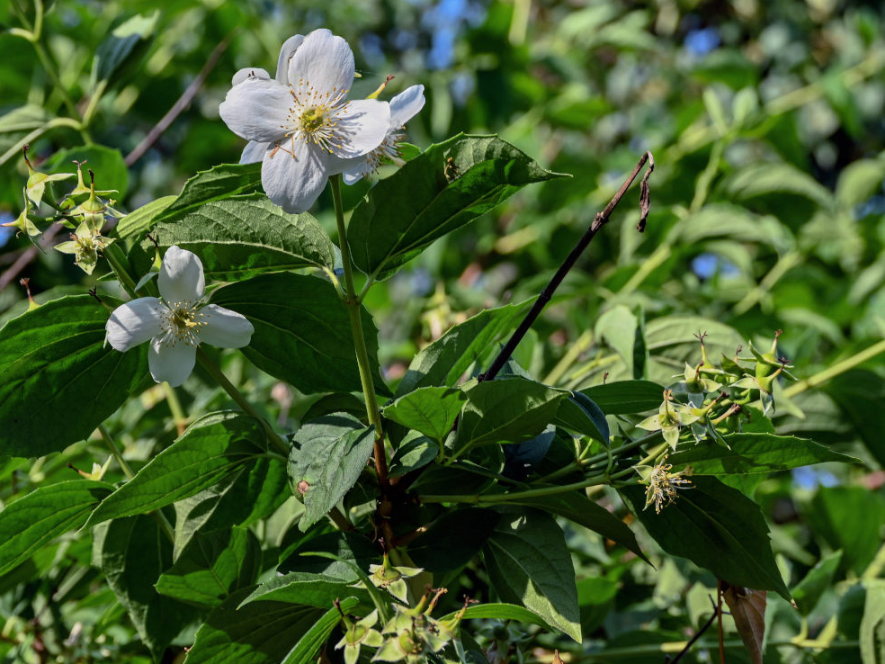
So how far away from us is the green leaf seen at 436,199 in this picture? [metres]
Approximately 0.310 metres.
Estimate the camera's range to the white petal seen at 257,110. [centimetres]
Approximately 31.3 centimetres.
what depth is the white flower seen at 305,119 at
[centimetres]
Approximately 30.7 centimetres.
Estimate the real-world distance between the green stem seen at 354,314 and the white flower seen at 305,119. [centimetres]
Approximately 4.2 centimetres.
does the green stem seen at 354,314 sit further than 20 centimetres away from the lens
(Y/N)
Y.
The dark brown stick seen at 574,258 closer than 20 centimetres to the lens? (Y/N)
N.
